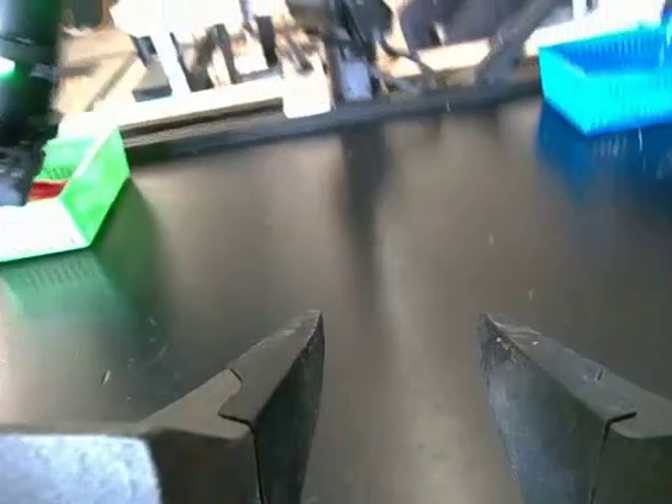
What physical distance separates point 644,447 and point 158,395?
260 mm

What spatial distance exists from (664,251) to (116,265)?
394 mm

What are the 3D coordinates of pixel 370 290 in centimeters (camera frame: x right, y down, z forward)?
(2.3, 2.5, 29.9)

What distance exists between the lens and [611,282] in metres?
0.268

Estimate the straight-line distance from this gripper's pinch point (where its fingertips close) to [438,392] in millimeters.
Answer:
140

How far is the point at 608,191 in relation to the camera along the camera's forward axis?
334mm

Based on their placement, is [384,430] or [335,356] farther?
[335,356]

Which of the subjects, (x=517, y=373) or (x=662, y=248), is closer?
(x=517, y=373)

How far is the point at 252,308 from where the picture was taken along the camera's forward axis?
0.304m

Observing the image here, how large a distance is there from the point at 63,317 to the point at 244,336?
141 mm

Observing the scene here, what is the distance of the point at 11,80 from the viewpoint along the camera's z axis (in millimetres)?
302

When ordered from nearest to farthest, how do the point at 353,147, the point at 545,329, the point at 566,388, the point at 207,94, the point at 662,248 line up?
1. the point at 566,388
2. the point at 545,329
3. the point at 662,248
4. the point at 353,147
5. the point at 207,94

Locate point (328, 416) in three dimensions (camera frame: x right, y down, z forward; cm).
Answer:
(-0.4, 8.5, 23.5)

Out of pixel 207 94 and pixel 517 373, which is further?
pixel 207 94

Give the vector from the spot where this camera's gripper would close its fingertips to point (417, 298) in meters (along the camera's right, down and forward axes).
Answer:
(0.035, 0.010, 0.177)

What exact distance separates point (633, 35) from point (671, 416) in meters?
0.533

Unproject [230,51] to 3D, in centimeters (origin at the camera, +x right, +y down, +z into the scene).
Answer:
(-54.7, -104.5, 239.9)

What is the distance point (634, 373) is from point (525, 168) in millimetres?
204

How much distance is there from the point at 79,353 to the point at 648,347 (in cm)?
33.9

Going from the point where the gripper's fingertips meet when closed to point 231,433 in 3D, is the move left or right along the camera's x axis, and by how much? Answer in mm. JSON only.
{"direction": "left", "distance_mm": 30}

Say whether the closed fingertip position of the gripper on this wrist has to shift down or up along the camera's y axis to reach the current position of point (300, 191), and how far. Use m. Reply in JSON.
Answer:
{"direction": "up", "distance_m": 0.074}

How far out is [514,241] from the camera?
12.22 inches

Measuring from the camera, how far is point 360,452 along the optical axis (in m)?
0.216

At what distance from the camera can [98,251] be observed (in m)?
0.384

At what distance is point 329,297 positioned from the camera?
30.0 cm

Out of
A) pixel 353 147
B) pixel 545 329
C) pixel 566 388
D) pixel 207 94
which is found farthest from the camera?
pixel 207 94

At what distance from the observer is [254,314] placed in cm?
30.1
